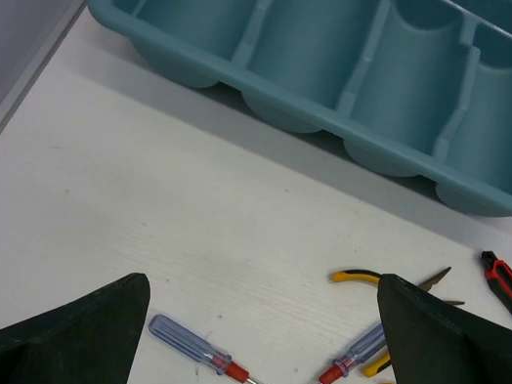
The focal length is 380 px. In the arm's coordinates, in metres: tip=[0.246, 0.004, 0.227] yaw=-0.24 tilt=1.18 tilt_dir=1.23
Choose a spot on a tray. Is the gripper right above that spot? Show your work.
Tray: at (457, 93)
Spot straight below the gripper: (213, 322)
Error right in the picture: about 0.253 m
Error up in the picture: about 0.247 m
Picture right, in the arm's axes = (cos(yaw), sin(yaw)) = (cos(-0.24), sin(-0.24)) = (0.971, -0.238)
Picture up, in the arm's axes = (-sin(yaw), cos(yaw)) = (0.238, 0.971)
Move = error right * picture right + error up * picture up = 0.253 * (0.971, -0.238) + 0.247 * (0.238, 0.971) = (0.304, 0.180) m
New position = tip + move = (0.246, 0.004) + (0.304, 0.180) = (0.550, 0.184) m
Distance to move = sqrt(0.304^2 + 0.180^2) = 0.353 m
Lined up (within 0.02 m)? 0.353 >= 0.02, so no
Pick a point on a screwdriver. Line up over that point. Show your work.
Screwdriver: at (162, 326)
Spot straight below the gripper: (213, 322)
Error right in the picture: about -0.046 m
Error up in the picture: about -0.005 m
Picture right, in the arm's axes = (cos(yaw), sin(yaw)) = (cos(-0.24), sin(-0.24)) = (0.971, -0.238)
Picture up, in the arm's axes = (-sin(yaw), cos(yaw)) = (0.238, 0.971)
Move = error right * picture right + error up * picture up = -0.046 * (0.971, -0.238) + (-0.005) * (0.238, 0.971) = (-0.046, 0.006) m
New position = tip + move = (0.246, 0.004) + (-0.046, 0.006) = (0.200, 0.010) m
Distance to move = sqrt((-0.046)^2 + 0.006^2) = 0.046 m
Lined up to begin with (within 0.02 m)? 0.046 >= 0.02, so no
